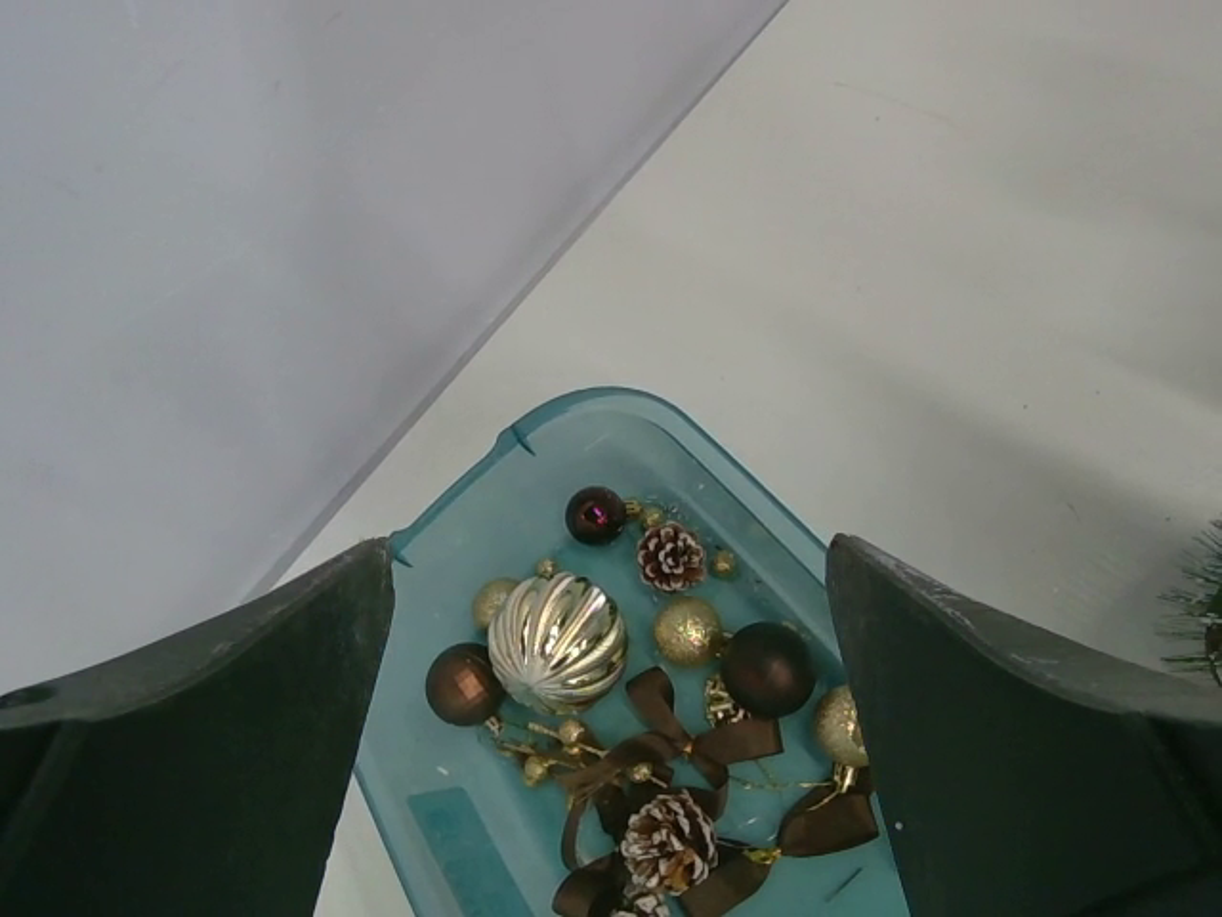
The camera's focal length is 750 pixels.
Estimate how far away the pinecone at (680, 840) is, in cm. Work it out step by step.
Real size ~ 4.4 cm
Edge pixels: (625, 859), (712, 830)
Apparent size = sqrt((712 - 625)**2 + (859 - 830)**2) = 92 px
Depth = focal length * real size / apparent size = 750 * 4.4 / 92 = 35.9 cm
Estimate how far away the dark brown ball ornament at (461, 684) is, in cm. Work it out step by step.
Real size ~ 4.5 cm
Edge pixels: (446, 650), (477, 722)
Apparent size = sqrt((477 - 446)**2 + (722 - 650)**2) = 78 px
Depth = focal length * real size / apparent size = 750 * 4.5 / 78 = 43.3 cm
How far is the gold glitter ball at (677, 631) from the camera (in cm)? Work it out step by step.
Real size ~ 3.7 cm
Edge pixels: (653, 631), (722, 631)
Apparent size = 722 - 653 = 69 px
Depth = focal length * real size / apparent size = 750 * 3.7 / 69 = 40.2 cm
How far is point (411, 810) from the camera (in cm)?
37.4
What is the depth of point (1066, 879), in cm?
7.3
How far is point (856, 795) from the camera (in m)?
0.354
